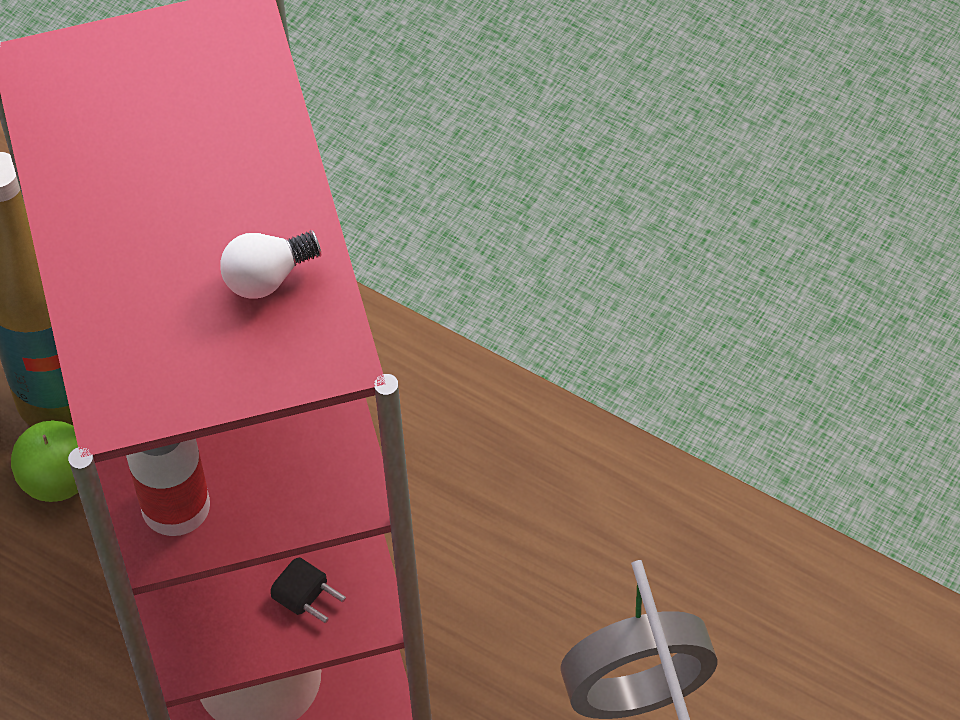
Does pixel (52, 433) or the bulb at (264, 261) sit farther from the camera? Answer: pixel (52, 433)
Give the depth of the plug at (302, 588) relative to the camera. Answer: 1.89 meters
Taking the bottle at (171, 487) as the closer one, how much farther is pixel (295, 15)? Answer: 1.56 meters
Between pixel (61, 382) and pixel (291, 16), what's closest to the camera? Answer: pixel (61, 382)
How far off is pixel (44, 454) from whoever took this picture? Answer: 2.11 meters
camera to pixel (203, 304) distance pls Answer: 1.63 meters
Let me know whether pixel (627, 73) is farther from the camera than 5 meters. Answer: nope
